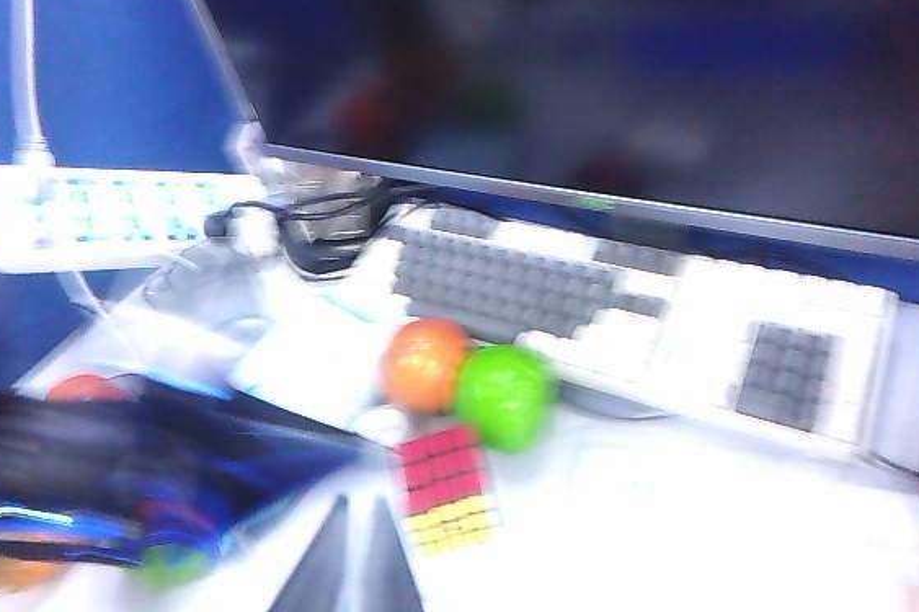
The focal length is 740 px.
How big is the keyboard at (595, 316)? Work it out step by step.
Actual size ≈ 43.9 cm
Opposite edges: (353, 270), (879, 371)
Apparent size = √((879 - 353)² + (371 - 270)²) = 536 px
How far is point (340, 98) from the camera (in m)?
0.571
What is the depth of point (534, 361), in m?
0.550
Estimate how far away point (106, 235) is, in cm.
67.5
